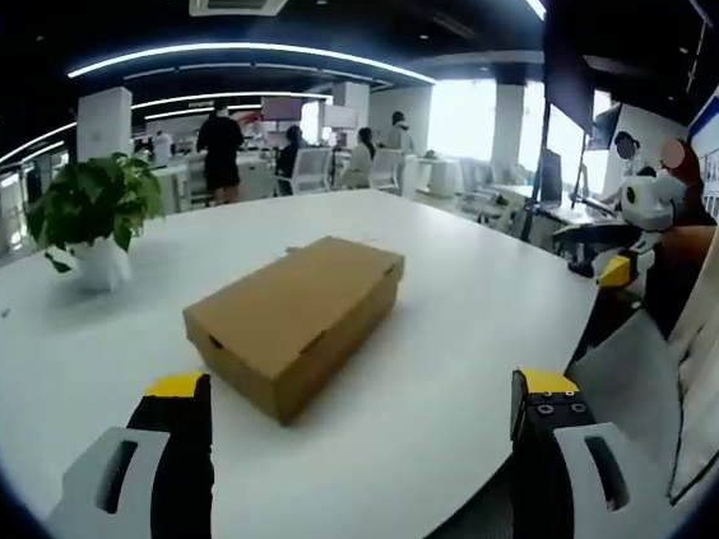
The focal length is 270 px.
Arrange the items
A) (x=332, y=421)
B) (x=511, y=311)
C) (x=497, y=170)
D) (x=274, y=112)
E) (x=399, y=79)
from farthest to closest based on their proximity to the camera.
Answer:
(x=399, y=79)
(x=497, y=170)
(x=274, y=112)
(x=511, y=311)
(x=332, y=421)

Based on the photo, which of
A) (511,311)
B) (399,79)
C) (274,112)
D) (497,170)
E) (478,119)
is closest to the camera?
(511,311)

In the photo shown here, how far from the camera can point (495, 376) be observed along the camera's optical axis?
0.317 metres

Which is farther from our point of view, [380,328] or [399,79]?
[399,79]

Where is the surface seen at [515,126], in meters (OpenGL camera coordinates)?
(2.876, 2.585, -3.825)

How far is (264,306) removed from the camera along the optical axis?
0.292 meters

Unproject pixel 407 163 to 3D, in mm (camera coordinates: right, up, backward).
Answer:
(741, 1632, -3901)

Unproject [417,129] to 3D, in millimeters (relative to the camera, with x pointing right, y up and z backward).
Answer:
(1292, 3106, -5319)

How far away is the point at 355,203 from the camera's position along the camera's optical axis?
1110 mm

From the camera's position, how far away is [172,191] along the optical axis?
2.393 m

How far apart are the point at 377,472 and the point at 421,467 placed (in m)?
0.043

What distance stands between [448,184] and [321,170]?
280.7cm

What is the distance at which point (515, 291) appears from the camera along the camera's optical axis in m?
0.521

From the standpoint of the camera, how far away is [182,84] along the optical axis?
397.0 cm

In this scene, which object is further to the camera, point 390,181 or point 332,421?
point 390,181

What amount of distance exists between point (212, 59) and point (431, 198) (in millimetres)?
4879

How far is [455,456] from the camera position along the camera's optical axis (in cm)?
21.8

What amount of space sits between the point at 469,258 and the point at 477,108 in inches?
204.51

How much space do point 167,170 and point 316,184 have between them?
193.5 centimetres

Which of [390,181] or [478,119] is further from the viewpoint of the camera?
[478,119]

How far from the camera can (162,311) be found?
1.275ft

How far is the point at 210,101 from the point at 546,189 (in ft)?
22.424

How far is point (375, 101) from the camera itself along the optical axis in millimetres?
5908
